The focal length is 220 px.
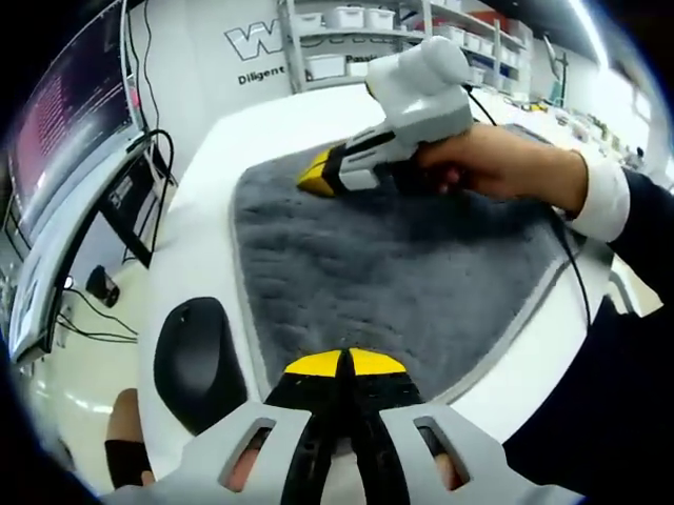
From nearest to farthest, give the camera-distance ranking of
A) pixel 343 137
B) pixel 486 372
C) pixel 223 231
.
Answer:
pixel 486 372, pixel 223 231, pixel 343 137

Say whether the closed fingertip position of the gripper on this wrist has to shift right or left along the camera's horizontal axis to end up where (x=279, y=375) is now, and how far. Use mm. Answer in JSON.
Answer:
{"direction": "left", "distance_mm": 33}

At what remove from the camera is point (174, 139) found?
1.644 m

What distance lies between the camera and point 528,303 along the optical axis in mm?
122

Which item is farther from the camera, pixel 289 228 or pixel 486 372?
pixel 289 228

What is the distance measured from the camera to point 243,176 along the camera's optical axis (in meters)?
0.279

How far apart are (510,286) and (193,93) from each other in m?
2.654

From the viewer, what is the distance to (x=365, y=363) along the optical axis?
0.091 m

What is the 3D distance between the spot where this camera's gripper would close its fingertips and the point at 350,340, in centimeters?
0.8

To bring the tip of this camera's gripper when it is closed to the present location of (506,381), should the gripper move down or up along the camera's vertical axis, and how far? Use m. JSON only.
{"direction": "down", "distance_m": 0.030}

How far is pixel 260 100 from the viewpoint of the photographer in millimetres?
1999

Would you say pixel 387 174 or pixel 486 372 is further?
pixel 387 174

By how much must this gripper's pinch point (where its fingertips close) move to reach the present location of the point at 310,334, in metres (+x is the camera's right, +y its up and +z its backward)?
(-0.016, 0.001, -0.005)

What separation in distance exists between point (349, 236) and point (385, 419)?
143mm

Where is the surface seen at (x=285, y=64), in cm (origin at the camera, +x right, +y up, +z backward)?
(-61.7, 210.3, -179.5)

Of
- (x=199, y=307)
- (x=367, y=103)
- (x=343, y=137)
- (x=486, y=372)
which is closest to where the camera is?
(x=486, y=372)

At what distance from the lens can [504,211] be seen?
0.184m

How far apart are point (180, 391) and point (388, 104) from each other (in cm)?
21.7

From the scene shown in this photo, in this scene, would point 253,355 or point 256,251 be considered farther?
point 256,251

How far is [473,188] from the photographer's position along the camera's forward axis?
17.8cm

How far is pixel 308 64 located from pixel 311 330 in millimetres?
2506

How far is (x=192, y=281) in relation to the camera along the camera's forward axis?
172mm

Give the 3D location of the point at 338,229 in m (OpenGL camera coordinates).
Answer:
(-0.002, 0.019, -0.188)

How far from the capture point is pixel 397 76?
0.363 feet

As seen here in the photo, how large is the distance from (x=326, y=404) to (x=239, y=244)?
16.3cm

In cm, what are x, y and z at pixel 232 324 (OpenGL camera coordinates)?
(-7.8, -5.2, -14.2)

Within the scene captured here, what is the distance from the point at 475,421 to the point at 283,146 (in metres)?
0.426
